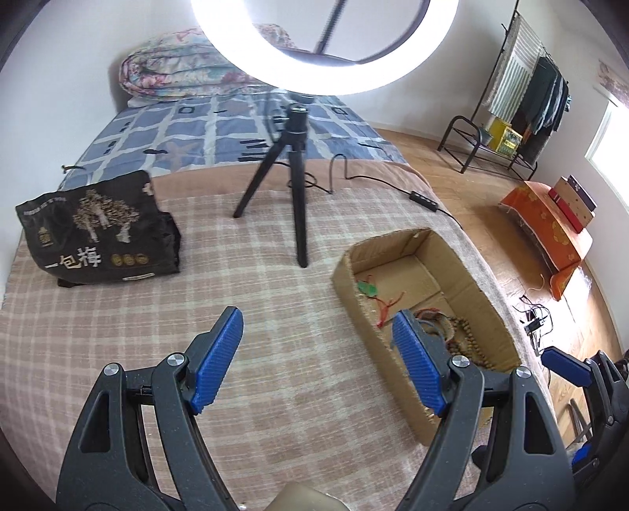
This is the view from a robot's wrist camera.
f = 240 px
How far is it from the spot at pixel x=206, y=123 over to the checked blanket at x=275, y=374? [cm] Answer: 68.3 centimeters.
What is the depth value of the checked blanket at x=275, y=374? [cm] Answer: 22.9 centimeters.
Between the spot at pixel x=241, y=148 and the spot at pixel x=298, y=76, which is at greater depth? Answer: The spot at pixel x=241, y=148.
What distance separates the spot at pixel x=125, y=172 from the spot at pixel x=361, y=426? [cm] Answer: 62.4 centimeters.
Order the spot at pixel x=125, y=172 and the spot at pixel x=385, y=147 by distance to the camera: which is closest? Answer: The spot at pixel x=125, y=172.
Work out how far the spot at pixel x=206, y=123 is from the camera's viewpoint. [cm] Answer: 59.7 centimeters.
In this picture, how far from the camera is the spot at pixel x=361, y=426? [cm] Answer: 20.3 centimeters.
